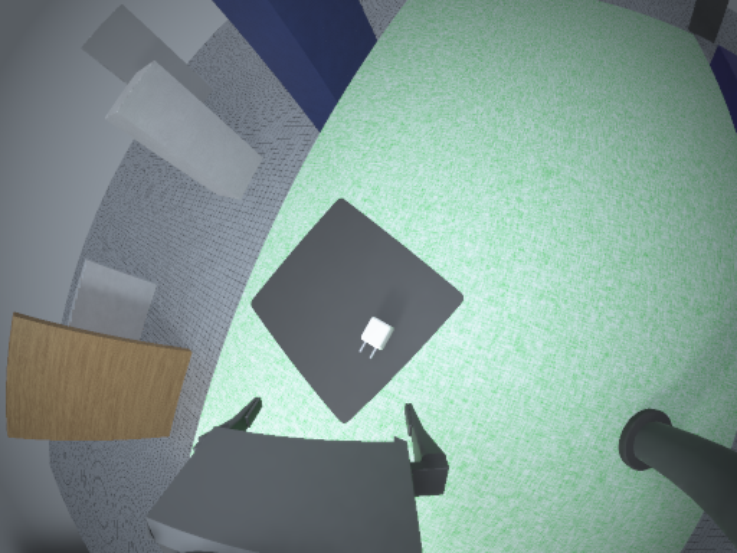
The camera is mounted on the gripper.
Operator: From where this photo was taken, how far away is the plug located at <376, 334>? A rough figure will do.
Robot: about 0.43 m
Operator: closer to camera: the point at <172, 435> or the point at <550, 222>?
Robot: the point at <550, 222>
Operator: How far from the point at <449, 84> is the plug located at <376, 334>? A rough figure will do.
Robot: about 0.53 m
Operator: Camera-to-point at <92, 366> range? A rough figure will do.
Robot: about 0.98 m
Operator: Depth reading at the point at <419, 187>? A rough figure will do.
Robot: about 0.50 m
